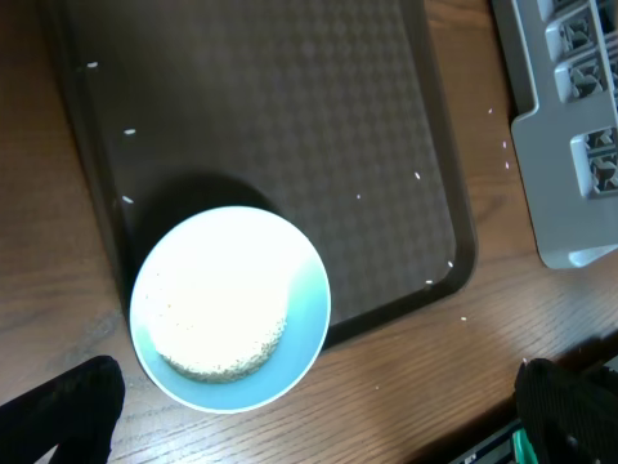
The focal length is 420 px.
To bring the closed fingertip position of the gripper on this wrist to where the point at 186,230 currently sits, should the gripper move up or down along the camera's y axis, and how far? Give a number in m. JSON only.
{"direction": "up", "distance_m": 0.035}

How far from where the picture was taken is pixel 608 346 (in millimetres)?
504

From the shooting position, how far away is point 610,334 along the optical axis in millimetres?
509

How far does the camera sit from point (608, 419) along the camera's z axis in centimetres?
6.7

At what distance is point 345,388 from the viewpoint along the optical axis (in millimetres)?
330

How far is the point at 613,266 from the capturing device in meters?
0.522

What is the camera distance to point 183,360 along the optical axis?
259 mm

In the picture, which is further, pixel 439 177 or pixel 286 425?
pixel 439 177

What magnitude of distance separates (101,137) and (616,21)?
0.480m

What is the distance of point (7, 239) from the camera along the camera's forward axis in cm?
23.9

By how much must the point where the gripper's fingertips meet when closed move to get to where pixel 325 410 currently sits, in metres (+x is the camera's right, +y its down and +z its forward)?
(0.010, 0.103, 0.225)

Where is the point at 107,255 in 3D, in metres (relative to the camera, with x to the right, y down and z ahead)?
(-0.124, 0.015, 0.261)

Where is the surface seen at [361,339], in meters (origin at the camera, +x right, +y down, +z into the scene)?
(0.043, 0.087, 0.339)

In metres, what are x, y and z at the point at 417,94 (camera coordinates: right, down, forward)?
(0.101, -0.127, 0.383)

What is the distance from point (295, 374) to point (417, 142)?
0.765 ft

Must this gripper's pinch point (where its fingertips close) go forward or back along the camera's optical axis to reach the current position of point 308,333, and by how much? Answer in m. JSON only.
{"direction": "forward", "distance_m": 0.182}

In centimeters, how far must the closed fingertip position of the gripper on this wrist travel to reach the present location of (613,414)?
5.6

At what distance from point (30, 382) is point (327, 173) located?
0.775 ft

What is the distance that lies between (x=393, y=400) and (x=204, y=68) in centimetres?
30.0

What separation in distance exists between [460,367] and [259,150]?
272mm

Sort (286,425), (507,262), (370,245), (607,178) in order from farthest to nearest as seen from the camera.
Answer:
(507,262)
(607,178)
(370,245)
(286,425)

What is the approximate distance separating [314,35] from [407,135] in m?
0.117

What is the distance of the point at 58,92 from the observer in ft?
0.840

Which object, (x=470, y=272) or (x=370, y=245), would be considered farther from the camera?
(x=470, y=272)

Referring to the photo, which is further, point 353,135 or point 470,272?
point 470,272

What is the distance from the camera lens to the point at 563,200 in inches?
16.35

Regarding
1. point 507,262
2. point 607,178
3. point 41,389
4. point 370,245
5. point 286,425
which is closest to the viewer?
point 41,389
